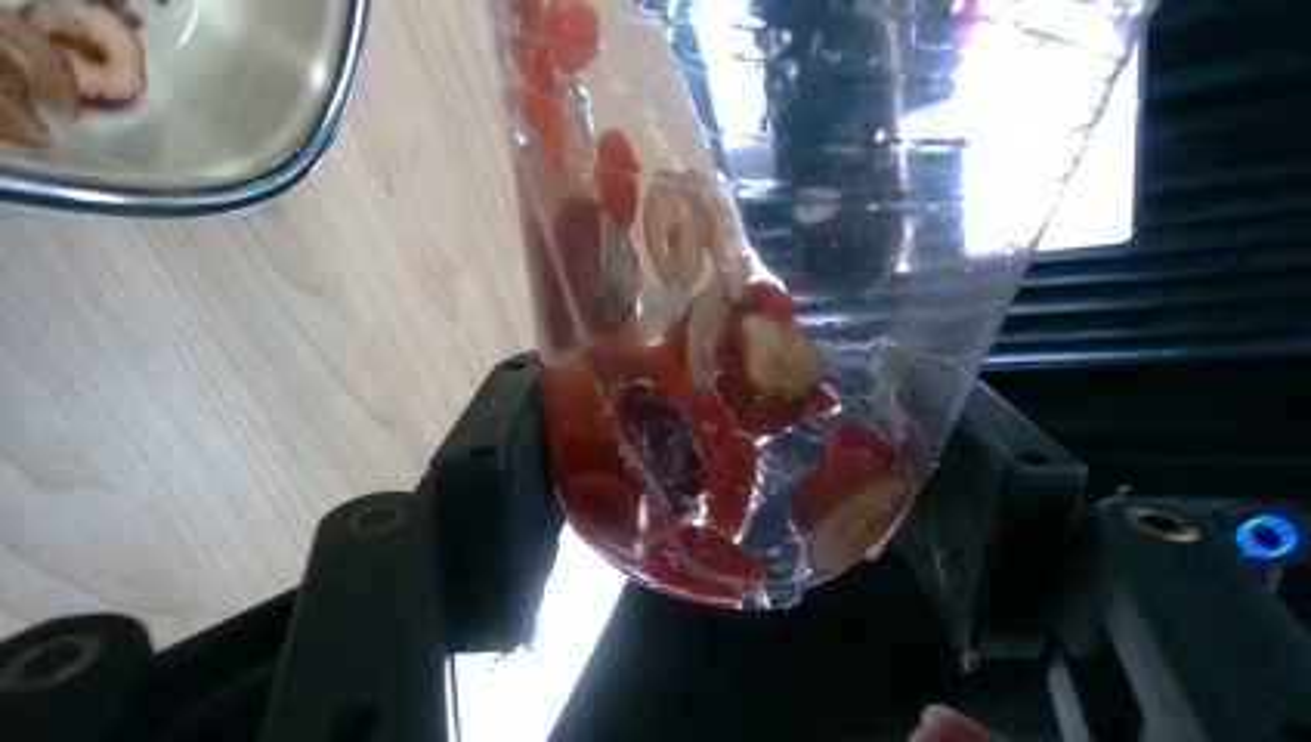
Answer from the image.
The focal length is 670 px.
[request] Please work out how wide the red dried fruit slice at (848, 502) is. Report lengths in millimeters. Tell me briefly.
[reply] Roughly 17 millimeters.
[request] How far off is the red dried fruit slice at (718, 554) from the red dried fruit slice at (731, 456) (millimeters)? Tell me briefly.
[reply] It's about 17 millimeters.
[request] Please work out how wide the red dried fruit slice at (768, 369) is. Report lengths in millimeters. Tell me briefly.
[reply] Approximately 13 millimeters.
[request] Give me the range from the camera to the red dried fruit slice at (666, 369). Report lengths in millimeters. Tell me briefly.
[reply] Roughly 90 millimeters.
